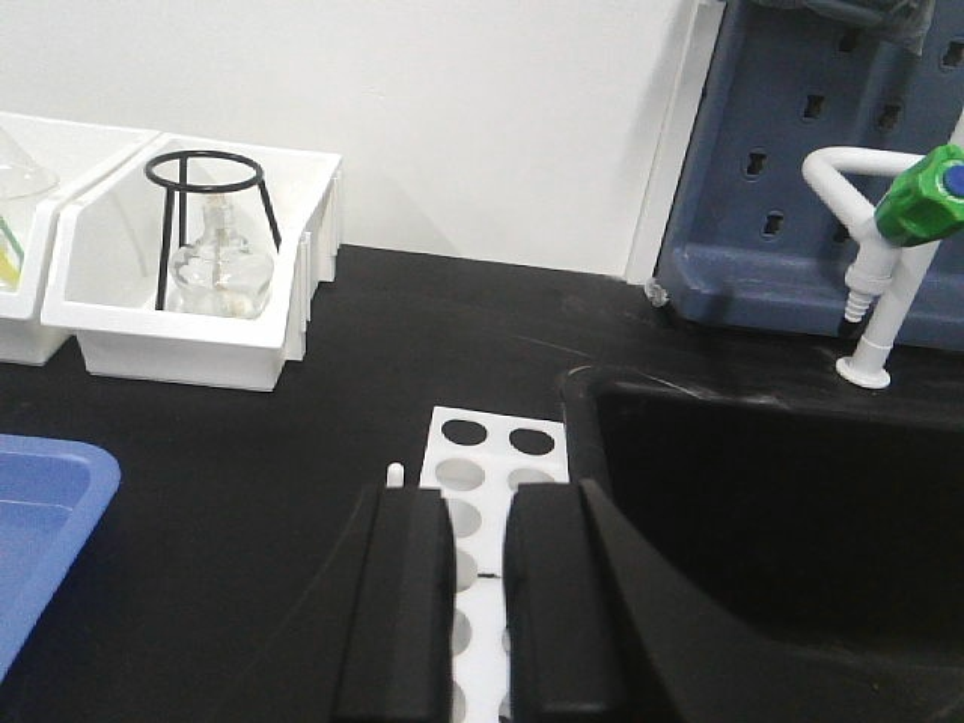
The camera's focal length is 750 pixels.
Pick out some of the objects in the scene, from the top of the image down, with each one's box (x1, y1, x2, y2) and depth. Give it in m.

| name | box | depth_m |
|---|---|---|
| blue pegboard drying rack | [657, 0, 964, 349] | 0.722 |
| white plastic bin | [0, 111, 158, 365] | 0.656 |
| white plastic bin | [42, 134, 340, 390] | 0.529 |
| white lab faucet | [803, 146, 964, 389] | 0.406 |
| glass flask | [170, 194, 274, 319] | 0.577 |
| black sink | [565, 369, 964, 723] | 0.673 |
| white tube rack | [420, 407, 568, 723] | 0.350 |
| blue tray | [0, 435, 120, 679] | 0.414 |

